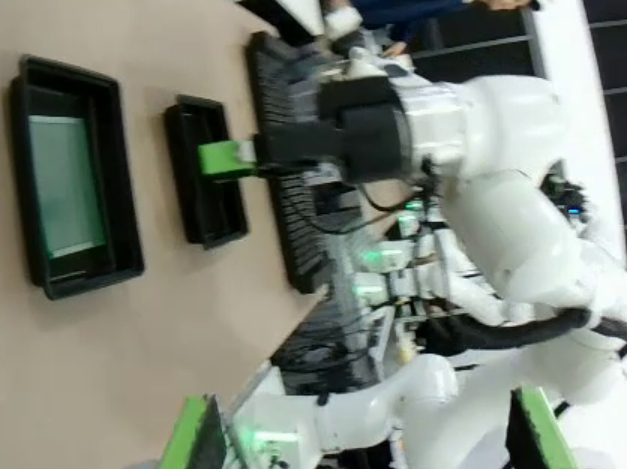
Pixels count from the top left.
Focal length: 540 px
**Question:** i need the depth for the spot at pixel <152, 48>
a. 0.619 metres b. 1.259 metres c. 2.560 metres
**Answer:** a

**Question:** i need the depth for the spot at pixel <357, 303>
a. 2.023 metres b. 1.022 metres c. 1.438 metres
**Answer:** a

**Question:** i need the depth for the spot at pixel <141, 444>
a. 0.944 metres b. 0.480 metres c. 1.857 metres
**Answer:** b

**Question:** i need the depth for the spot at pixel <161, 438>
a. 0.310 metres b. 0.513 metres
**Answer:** b

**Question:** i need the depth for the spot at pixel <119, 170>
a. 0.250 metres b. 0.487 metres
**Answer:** b

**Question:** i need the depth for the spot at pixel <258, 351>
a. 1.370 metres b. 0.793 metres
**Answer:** b

